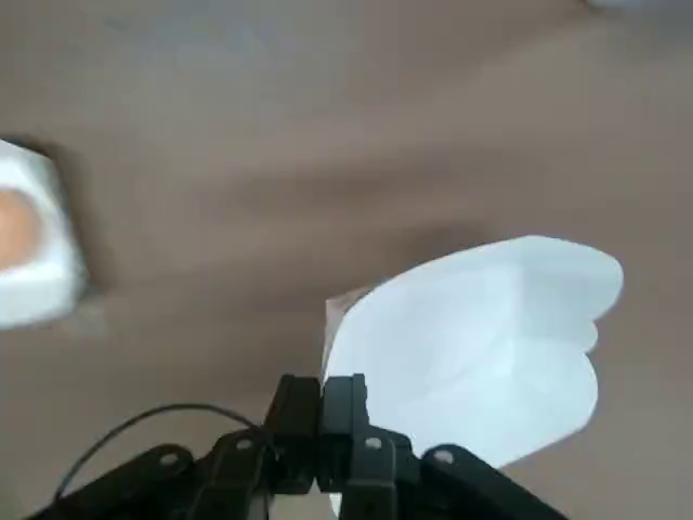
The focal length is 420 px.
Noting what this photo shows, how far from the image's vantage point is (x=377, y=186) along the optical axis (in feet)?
1.011

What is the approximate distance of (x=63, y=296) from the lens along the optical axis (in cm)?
29.2

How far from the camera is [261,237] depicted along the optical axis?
31.2cm

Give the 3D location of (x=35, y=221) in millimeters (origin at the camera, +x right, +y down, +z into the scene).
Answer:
(-215, -29, 283)

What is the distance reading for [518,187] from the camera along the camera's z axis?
31.9 centimetres

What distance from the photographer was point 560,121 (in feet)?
1.000

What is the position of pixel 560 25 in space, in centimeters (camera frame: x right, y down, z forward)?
(14.4, -16.3, 28.3)

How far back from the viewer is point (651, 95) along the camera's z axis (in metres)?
0.305

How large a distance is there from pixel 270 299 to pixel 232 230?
6.2cm

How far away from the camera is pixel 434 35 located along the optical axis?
27.8 centimetres

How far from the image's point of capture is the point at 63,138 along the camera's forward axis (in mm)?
277

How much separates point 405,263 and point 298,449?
0.761 feet

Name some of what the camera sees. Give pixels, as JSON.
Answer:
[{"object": "box", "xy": [478, 346]}]

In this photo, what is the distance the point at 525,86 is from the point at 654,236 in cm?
17.2

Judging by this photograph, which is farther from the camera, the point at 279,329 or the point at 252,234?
the point at 279,329

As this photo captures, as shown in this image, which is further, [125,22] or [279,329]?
[279,329]

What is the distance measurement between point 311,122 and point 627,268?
0.287 m
